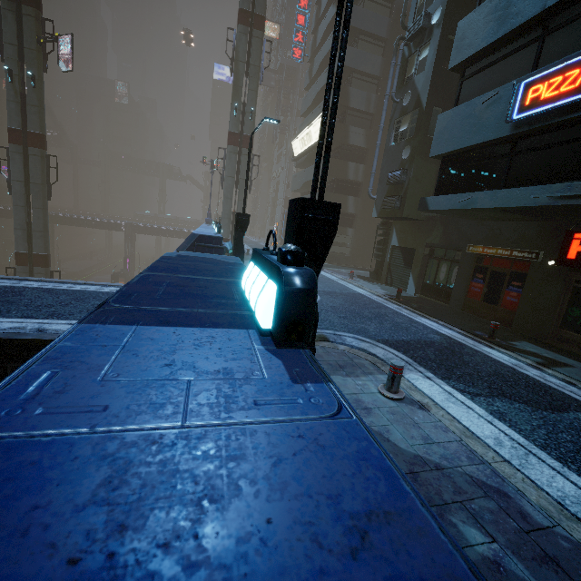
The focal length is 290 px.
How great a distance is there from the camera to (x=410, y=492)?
750 millimetres

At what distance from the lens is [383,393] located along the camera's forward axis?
5.09 meters

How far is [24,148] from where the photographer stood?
2139cm

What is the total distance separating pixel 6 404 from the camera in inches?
34.0

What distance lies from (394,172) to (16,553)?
17.2 m

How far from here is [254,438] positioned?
0.86 meters

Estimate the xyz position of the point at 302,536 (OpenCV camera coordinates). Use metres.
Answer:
(0.03, 0.51, 0.60)

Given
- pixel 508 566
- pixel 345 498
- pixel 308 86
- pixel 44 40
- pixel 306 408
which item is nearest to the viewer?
pixel 345 498

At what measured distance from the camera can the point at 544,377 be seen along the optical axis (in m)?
6.98

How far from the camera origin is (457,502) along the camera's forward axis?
3145mm

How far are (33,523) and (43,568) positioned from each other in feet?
0.34

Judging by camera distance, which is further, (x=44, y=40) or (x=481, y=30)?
(x=44, y=40)

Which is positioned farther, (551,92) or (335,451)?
(551,92)

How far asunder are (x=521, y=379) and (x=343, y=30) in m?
7.67

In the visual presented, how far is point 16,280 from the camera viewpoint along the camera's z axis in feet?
29.4

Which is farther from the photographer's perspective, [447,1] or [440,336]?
[447,1]

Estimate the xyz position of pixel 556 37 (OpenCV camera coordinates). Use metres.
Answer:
(6.92, -6.56, 7.54)

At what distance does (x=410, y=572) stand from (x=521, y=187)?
992 cm

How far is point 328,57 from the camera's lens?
29438 mm

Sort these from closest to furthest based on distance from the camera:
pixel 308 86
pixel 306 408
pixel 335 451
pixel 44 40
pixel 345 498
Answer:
pixel 345 498 < pixel 335 451 < pixel 306 408 < pixel 44 40 < pixel 308 86

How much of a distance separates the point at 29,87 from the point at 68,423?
30.8m

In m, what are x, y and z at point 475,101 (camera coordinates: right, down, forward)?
(5.97, -6.11, 9.38)

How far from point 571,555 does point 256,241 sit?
153 feet
